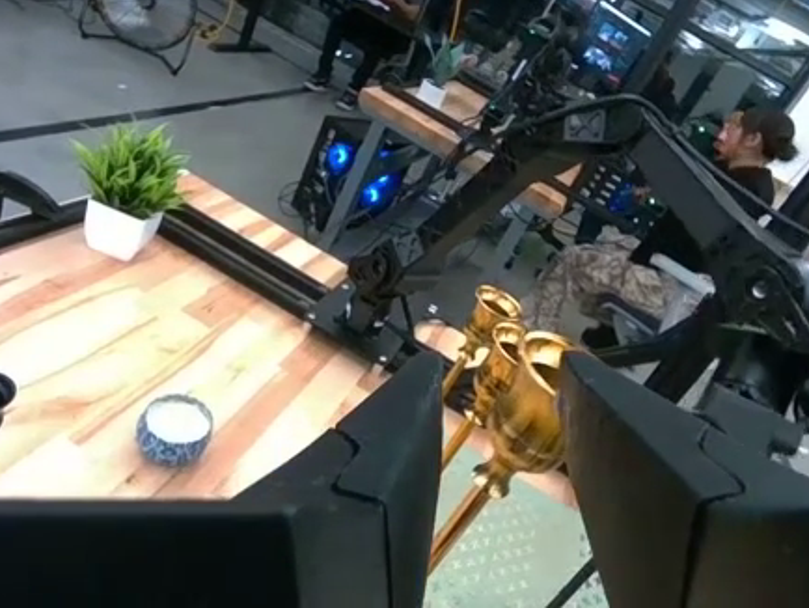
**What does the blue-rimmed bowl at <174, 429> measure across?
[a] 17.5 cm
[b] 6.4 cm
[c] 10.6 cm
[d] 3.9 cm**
b

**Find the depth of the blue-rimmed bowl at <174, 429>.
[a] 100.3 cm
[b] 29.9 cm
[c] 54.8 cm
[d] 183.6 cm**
c

